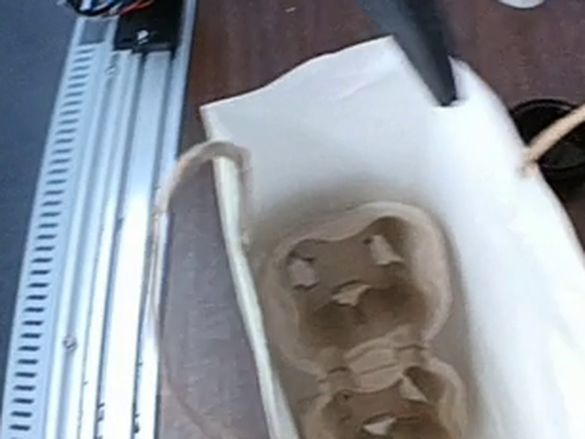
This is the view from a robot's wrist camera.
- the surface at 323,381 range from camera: 0.39 meters
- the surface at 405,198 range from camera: 0.34 meters
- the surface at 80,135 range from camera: 0.58 meters
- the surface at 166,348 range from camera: 0.48 meters
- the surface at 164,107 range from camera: 0.59 meters
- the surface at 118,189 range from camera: 0.55 meters
